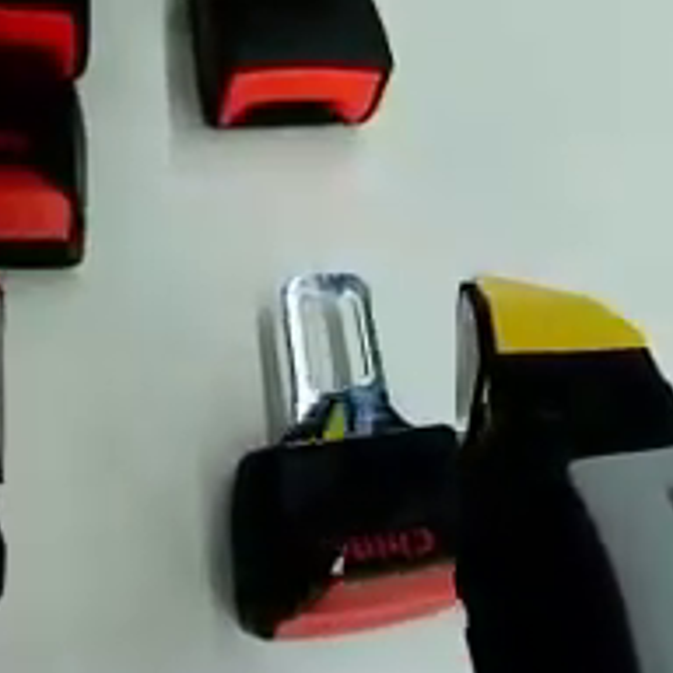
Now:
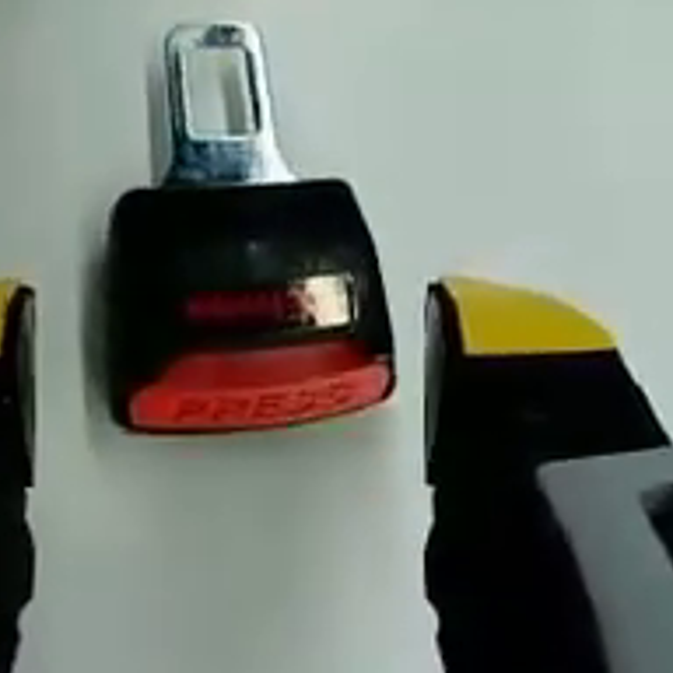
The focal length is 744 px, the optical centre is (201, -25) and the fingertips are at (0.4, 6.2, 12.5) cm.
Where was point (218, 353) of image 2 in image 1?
[339, 584]
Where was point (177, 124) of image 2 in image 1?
[292, 375]
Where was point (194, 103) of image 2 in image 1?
[306, 352]
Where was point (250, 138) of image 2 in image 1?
[360, 387]
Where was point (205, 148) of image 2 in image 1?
[319, 401]
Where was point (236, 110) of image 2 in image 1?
[344, 357]
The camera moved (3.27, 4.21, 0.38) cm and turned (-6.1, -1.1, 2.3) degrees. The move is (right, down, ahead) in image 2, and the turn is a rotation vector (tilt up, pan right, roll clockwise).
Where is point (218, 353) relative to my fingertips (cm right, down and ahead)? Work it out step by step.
Match in image 1: (339, 584)
Lens distortion: too large to triangulate
Depth ≈ 11.0 cm
Right of the camera ≈ 0.3 cm
Down from the camera ≈ 6.2 cm
Offset = (right, down, depth) − fingertips = (0.3, 6.2, 11.0) − (0.4, 6.2, 12.5) = (-0.1, 0.0, -1.5) cm
Would the fingertips close on that exact spot? yes
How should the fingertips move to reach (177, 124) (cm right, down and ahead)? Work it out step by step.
Match in image 1: (292, 375)
Lens distortion: too large to triangulate
Depth ≈ 15.6 cm
Right of the camera = (x − centre x) × depth ÷ focal length = (177 − 201) × 15.6 ÷ 744 = -0.5 cm
Down from the camera = (y − centre y) × depth ÷ focal length = (124 − (-25)) × 15.6 ÷ 744 = 3.1 cm
Offset = (right, down, depth) − fingertips = (-0.5, 3.1, 15.6) − (0.4, 6.2, 12.5) = (-0.9, -3.1, 3.1) cm
Would the fingertips close on that exact spot? no
